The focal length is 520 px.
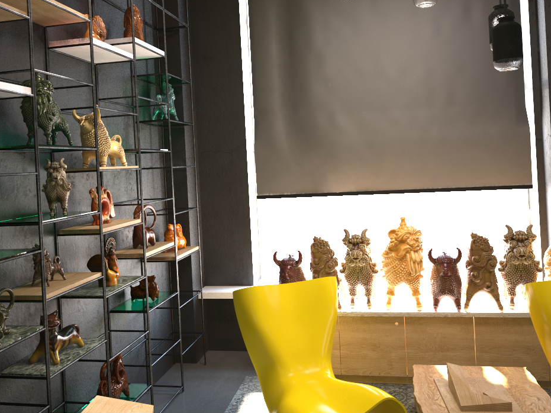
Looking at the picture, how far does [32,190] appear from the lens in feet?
8.66

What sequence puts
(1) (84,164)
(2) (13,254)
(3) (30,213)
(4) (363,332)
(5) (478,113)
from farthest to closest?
1. (5) (478,113)
2. (4) (363,332)
3. (1) (84,164)
4. (3) (30,213)
5. (2) (13,254)

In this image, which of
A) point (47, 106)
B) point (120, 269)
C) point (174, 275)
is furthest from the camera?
point (174, 275)

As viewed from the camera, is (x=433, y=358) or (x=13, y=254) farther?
(x=433, y=358)

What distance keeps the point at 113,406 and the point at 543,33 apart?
12.1ft

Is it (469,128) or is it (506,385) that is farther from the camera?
(469,128)

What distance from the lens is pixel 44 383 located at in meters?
2.73

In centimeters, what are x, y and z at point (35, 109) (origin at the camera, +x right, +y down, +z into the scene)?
(-104, -42, 224)

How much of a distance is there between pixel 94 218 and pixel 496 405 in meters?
2.31

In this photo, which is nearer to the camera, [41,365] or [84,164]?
[41,365]

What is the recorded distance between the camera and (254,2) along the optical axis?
170 inches

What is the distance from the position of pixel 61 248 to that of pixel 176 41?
2067mm

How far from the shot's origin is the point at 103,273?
9.14ft

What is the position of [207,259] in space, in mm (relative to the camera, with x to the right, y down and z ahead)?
(-592, 457, 4600)

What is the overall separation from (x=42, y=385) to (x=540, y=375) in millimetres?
3051

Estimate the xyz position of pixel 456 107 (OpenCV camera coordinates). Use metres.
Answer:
(1.42, -0.78, 4.09)

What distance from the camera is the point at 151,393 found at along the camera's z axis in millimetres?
3341

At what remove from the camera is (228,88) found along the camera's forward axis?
4.43 meters

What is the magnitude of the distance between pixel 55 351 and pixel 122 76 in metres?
1.92

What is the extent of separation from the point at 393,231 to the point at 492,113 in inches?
51.7

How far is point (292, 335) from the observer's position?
3.12 m

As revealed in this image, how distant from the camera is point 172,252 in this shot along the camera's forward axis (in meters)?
4.01

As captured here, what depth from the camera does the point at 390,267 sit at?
364cm
